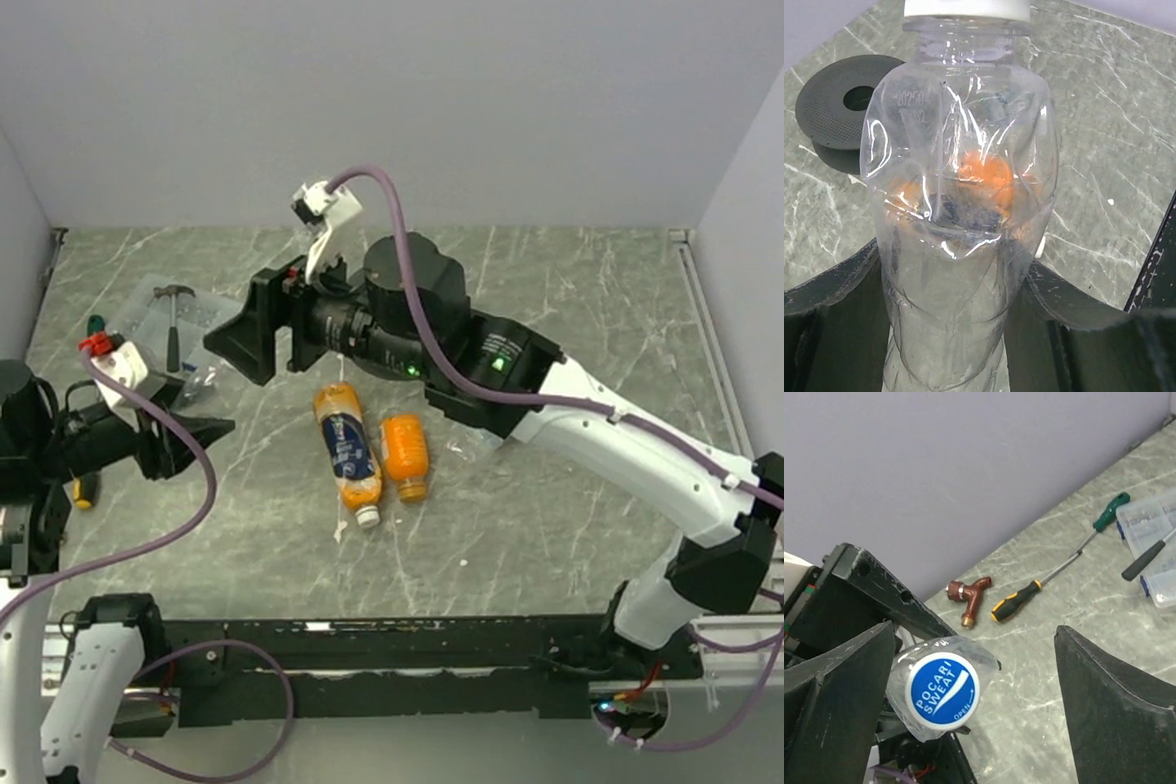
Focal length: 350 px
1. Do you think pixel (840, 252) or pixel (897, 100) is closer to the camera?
Pixel (897, 100)
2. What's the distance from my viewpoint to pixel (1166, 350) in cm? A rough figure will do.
4 cm
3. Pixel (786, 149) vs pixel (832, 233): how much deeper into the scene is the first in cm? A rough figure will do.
7 cm
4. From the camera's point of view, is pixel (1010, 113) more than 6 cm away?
Yes
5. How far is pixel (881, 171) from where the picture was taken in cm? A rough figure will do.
9 cm
